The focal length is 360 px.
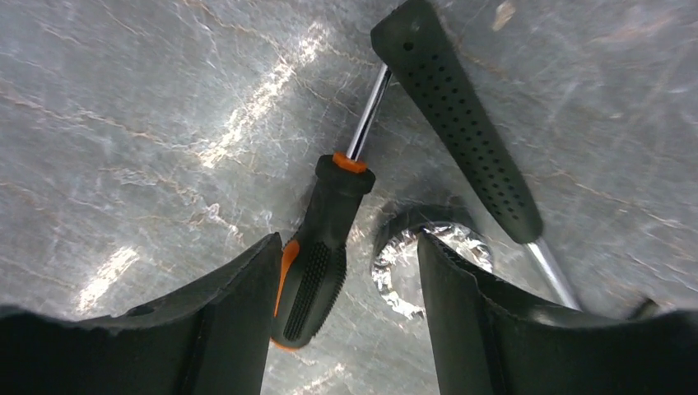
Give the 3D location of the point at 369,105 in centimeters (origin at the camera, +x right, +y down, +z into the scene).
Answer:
(0.6, -3.8, 14.4)

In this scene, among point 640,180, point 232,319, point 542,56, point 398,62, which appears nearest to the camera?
point 232,319

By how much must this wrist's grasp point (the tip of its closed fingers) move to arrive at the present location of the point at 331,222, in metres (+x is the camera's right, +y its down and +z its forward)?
(-0.007, -0.009, -0.004)

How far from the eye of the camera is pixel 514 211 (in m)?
0.15

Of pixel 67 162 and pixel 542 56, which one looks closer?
pixel 542 56

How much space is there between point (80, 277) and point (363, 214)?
158mm

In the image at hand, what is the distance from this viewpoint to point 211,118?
5.97 inches

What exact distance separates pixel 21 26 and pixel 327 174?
132mm

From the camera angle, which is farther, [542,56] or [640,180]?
[640,180]

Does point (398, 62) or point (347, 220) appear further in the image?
point (347, 220)

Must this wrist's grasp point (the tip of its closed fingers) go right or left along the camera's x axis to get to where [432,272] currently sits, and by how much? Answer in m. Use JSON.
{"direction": "right", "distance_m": 0.028}

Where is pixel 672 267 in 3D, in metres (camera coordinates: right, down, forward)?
(0.159, 0.034, 0.177)

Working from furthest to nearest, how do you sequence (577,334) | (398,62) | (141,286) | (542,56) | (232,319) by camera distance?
(141,286), (542,56), (398,62), (232,319), (577,334)

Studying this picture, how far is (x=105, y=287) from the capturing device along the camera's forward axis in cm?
19.3

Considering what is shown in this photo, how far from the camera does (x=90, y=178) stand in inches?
6.50

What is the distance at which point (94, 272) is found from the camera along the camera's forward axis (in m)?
0.19

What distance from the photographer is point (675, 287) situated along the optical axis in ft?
0.60

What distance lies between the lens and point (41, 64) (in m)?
0.14

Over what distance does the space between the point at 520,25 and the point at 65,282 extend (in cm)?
25.4

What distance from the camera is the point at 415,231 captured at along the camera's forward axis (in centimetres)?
15.5

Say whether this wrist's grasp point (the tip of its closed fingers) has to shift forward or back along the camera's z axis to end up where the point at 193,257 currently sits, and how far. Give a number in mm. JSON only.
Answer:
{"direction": "forward", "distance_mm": 33}

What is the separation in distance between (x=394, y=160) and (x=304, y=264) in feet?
0.19

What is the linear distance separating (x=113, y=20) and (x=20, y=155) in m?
0.08

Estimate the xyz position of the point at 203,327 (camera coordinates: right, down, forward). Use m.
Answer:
(-0.029, 0.024, 0.067)

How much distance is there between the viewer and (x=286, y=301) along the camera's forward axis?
0.16 m

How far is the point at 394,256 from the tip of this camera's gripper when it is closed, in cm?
2.3
